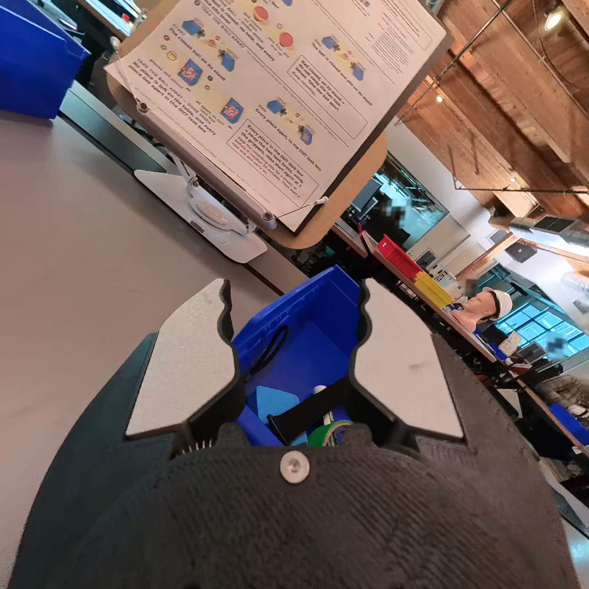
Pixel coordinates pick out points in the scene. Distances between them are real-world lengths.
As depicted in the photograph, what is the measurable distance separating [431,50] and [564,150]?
466.0 cm

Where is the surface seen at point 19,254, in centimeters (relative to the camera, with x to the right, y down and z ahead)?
(-20.9, -3.0, 18.8)

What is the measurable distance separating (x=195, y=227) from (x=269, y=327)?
260 millimetres

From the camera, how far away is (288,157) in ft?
1.118

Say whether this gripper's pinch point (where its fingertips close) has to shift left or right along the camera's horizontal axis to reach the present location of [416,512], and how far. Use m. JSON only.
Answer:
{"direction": "right", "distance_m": 0.022}

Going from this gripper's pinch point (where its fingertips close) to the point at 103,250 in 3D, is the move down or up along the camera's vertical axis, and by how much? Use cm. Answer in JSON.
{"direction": "up", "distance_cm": 3.5}

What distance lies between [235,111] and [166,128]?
9.1 centimetres

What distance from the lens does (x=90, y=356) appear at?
17.2 cm

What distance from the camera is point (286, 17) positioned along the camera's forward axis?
334mm

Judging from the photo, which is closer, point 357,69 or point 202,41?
point 202,41

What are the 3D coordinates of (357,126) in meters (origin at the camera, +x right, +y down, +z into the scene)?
(0.092, -0.244, 0.359)

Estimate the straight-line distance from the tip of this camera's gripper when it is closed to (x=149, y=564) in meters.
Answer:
0.119

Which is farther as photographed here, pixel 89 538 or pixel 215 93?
pixel 215 93

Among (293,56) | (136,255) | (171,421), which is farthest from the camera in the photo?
(293,56)

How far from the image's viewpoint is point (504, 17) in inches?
112.11

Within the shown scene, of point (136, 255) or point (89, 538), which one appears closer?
point (89, 538)

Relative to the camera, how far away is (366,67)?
0.361 m

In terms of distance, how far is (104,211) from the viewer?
0.284 m

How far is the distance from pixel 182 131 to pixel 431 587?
0.396 meters

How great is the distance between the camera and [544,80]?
302.9 centimetres

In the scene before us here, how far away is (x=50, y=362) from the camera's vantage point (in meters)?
0.155

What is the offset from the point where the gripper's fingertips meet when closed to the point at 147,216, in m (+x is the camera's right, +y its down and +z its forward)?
(-0.198, -0.097, 0.188)

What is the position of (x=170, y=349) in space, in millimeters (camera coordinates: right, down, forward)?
(-41, 18, 82)

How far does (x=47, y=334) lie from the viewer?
0.164 meters

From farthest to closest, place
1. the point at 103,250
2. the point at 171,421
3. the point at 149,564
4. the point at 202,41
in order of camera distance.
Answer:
1. the point at 202,41
2. the point at 103,250
3. the point at 171,421
4. the point at 149,564

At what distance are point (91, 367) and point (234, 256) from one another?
0.268m

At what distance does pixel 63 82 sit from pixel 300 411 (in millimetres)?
491
